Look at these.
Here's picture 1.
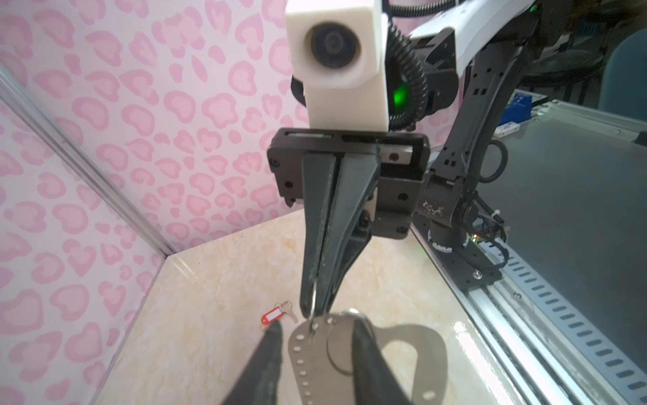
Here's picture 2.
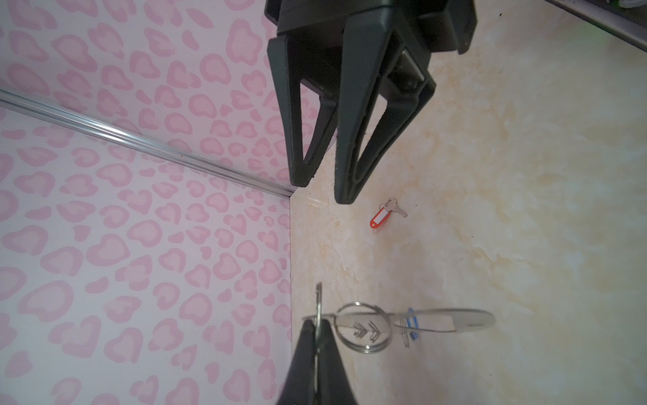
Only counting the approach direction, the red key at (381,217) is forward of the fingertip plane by 30.9 cm.
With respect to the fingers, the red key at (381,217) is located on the right.
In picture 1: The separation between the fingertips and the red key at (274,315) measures 39.7 cm.
